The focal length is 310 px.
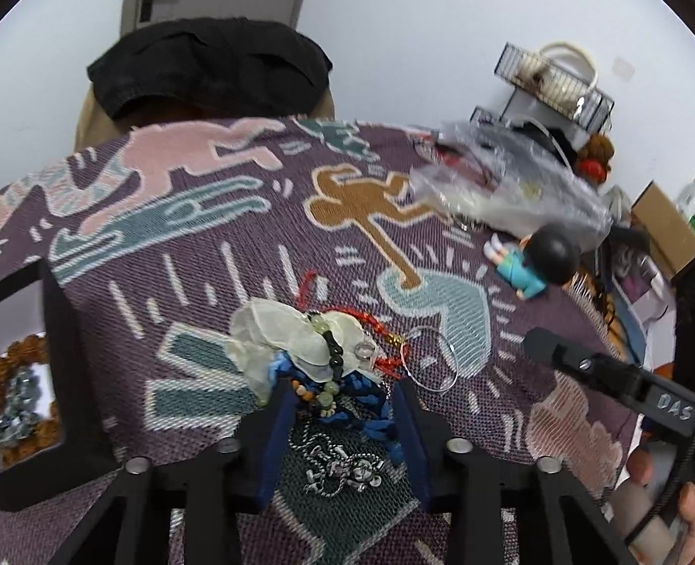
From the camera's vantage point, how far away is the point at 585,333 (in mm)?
295

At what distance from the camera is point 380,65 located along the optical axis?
0.958 m

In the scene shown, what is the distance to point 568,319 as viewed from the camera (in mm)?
299

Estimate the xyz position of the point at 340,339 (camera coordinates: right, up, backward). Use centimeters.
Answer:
(-0.4, -3.5, -18.8)

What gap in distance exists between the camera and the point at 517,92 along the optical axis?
62.8 cm

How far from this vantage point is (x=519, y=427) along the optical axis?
190mm

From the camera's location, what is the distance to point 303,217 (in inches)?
11.09

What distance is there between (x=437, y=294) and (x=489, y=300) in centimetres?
6.3

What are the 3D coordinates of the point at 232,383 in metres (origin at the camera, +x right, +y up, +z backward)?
(-0.068, -0.059, -0.166)

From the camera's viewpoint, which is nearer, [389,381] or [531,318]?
[389,381]

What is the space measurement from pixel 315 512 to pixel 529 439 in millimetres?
170

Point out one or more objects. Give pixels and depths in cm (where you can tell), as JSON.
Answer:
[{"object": "black garment", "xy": [208, 65], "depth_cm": 42.1}, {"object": "wire rack", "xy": [554, 82]}, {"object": "patterned purple woven cloth", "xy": [249, 238], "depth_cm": 24.8}, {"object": "plain white wall", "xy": [414, 16]}]

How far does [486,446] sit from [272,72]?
0.630 m

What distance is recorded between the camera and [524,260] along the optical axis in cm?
29.1

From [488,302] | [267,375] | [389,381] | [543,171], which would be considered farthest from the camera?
[543,171]

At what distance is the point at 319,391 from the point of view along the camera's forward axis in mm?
156

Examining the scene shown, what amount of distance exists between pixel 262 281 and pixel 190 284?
5.3 cm

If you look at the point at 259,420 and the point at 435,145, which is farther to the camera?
the point at 435,145
